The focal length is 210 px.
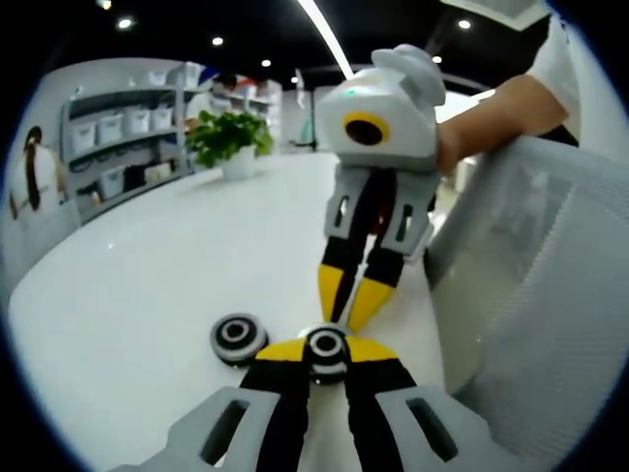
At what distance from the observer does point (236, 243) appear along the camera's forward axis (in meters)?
0.284

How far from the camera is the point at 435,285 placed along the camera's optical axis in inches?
8.36

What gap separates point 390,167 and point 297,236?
188mm

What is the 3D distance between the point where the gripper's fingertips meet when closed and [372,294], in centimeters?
4.1

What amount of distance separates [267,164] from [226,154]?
47.1 centimetres

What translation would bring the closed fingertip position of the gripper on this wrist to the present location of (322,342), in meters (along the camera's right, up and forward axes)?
(-0.002, -0.006, 0.007)

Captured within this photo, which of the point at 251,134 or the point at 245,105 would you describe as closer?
the point at 251,134

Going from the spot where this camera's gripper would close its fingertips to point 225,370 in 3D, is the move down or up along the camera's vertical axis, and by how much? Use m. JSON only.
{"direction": "down", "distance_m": 0.033}

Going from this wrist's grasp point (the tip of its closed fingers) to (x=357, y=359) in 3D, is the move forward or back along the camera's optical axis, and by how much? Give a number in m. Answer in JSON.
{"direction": "back", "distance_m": 0.034}

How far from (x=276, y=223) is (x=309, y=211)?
0.074 m

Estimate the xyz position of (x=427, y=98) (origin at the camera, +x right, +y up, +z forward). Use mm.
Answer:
(63, 85, 91)

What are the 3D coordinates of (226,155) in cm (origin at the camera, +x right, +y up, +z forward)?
(-34.6, 31.3, 66.6)

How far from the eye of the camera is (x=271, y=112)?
12.212ft

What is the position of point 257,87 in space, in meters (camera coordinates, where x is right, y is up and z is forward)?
(-1.246, 3.047, 3.174)

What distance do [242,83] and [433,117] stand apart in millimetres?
4149

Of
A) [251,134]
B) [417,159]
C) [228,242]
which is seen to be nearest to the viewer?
[417,159]

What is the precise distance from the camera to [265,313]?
170 mm

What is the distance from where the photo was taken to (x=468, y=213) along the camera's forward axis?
198mm

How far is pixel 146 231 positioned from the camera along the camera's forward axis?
0.339 meters

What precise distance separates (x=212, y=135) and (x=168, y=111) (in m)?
1.821

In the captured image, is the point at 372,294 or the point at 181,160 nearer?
the point at 372,294

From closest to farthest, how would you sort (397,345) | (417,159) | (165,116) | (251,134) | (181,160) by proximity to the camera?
(417,159) → (397,345) → (251,134) → (165,116) → (181,160)

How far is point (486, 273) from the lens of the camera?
155mm

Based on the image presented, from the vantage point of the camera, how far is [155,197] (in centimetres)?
64.8

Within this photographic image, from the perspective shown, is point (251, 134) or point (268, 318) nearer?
point (268, 318)

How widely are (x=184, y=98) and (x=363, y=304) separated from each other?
120.95 inches

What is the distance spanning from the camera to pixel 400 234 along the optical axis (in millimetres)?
132
